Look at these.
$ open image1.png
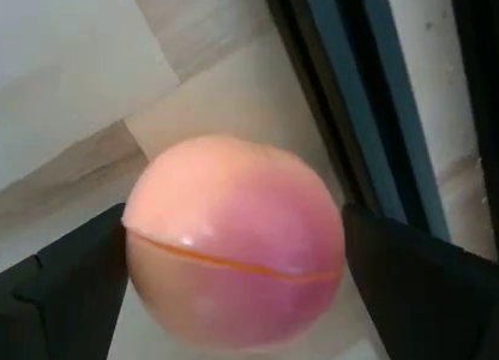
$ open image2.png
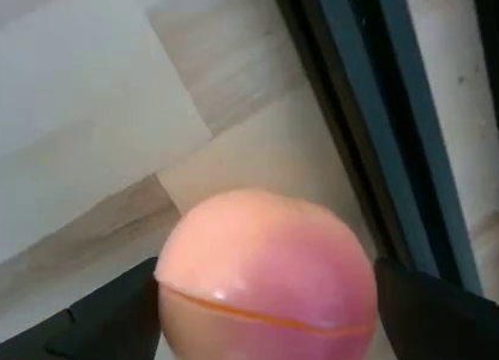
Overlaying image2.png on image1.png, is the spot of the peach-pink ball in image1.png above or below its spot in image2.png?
above
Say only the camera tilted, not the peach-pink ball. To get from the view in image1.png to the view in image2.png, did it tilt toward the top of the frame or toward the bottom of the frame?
toward the top of the frame
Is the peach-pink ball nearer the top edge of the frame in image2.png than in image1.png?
no
